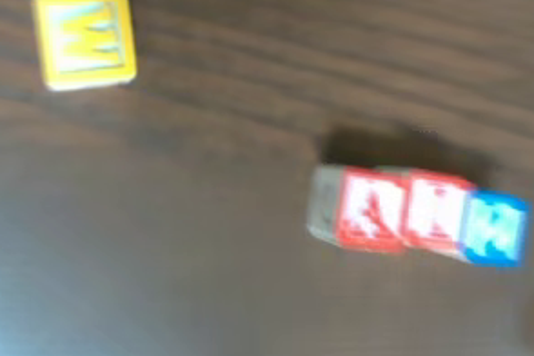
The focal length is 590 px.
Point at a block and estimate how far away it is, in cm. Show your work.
Pixel: (79, 15)
Endpoints: (39, 43), (131, 33)
Apparent size = sqrt((131 - 39)**2 + (43 - 33)**2) = 93 px
Real size ~ 3.1 cm
Distance from the camera = focal length * real size / apparent size = 590 * 3.1 / 93 = 19.7 cm
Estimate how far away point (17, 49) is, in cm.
22.1
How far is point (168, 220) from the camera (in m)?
0.245
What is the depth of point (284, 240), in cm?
26.2
